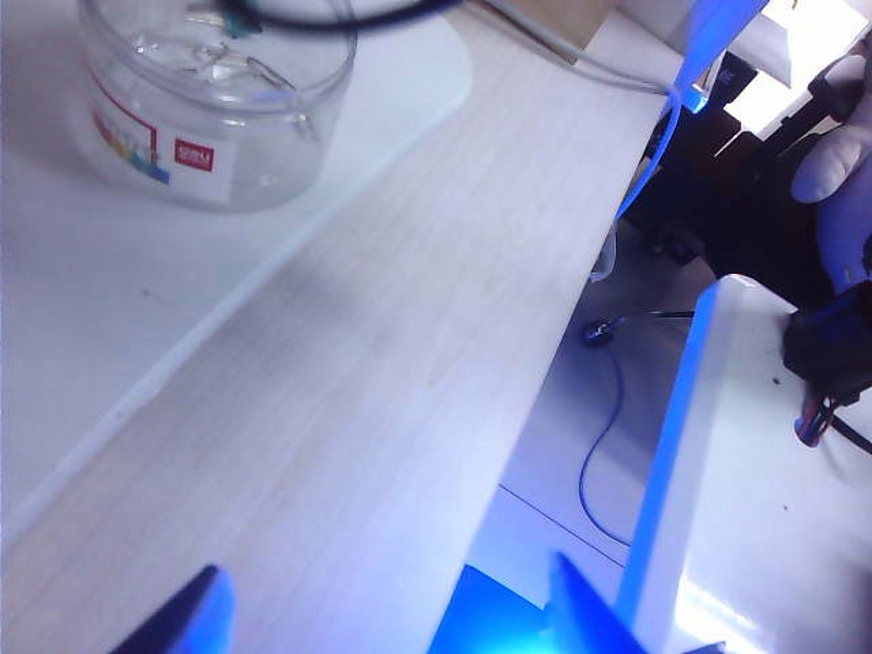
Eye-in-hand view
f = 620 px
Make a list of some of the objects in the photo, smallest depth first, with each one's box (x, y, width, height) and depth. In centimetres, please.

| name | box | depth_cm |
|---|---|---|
| clear plastic round container | [79, 0, 278, 211] | 21.3 |
| white board | [3, 0, 468, 538] | 23.0 |
| white table | [3, 11, 659, 643] | 29.9 |
| white table | [617, 277, 255, 377] | 35.7 |

